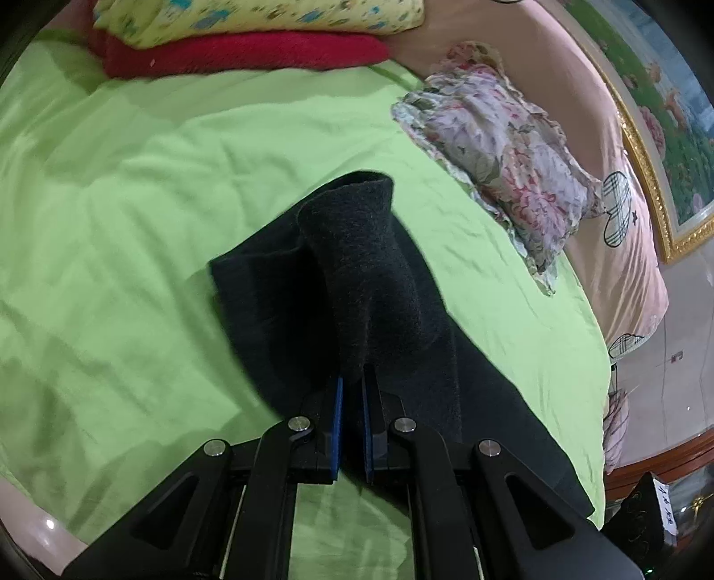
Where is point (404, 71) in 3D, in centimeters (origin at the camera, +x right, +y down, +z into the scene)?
(10.0, -42.9, 37.7)

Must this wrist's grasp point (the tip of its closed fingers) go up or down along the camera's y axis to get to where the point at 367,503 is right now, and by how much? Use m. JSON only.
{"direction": "down", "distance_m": 0.085}

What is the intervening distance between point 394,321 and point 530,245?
0.454 m

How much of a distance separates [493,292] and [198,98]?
14.61 inches

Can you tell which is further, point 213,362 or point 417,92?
point 417,92

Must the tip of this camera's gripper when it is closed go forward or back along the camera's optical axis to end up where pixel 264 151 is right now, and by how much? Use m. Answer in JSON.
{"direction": "forward", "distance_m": 0.043}

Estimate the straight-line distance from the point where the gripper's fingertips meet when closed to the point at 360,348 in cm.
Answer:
3.4

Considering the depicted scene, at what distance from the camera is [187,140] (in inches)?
5.38

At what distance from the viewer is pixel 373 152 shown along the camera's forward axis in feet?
0.848

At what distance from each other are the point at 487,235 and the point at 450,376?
28.0 centimetres

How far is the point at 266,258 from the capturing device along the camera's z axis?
0.124 metres

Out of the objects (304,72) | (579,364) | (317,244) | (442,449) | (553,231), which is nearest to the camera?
(442,449)

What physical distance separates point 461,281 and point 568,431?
362 mm

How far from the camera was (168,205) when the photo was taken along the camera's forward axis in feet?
0.395

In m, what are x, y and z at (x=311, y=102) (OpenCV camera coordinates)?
(-0.042, -0.208, 0.234)

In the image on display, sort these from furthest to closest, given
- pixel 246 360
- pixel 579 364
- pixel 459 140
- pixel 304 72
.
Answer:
pixel 579 364, pixel 459 140, pixel 304 72, pixel 246 360

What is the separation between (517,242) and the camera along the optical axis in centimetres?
41.9

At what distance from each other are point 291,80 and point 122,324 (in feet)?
0.979

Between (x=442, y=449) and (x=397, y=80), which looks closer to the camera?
(x=442, y=449)

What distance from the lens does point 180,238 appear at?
0.121 m

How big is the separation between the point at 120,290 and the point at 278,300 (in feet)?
0.264

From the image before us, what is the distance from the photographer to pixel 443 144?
36.7 cm

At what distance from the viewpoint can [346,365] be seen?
0.335 feet

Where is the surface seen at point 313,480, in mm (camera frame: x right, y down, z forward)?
(-10, 48, 61)

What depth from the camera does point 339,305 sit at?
0.321 feet

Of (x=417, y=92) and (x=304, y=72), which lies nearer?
(x=304, y=72)

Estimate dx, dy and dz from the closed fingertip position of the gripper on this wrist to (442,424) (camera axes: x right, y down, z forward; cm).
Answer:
(5.4, 3.8, 1.3)
